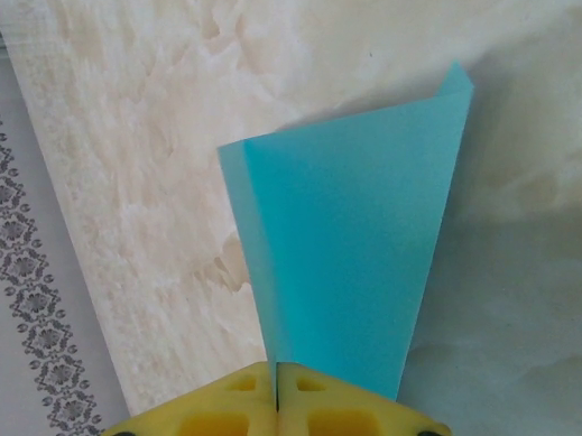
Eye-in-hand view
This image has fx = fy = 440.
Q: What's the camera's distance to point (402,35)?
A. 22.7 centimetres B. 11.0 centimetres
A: B. 11.0 centimetres
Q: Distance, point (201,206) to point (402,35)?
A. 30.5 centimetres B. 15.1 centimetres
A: B. 15.1 centimetres
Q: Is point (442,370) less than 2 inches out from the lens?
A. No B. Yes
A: A. No
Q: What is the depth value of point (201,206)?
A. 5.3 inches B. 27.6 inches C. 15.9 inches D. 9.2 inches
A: D. 9.2 inches
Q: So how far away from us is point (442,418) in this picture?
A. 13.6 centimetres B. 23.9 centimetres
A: A. 13.6 centimetres
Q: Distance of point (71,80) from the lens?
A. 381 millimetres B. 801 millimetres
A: A. 381 millimetres
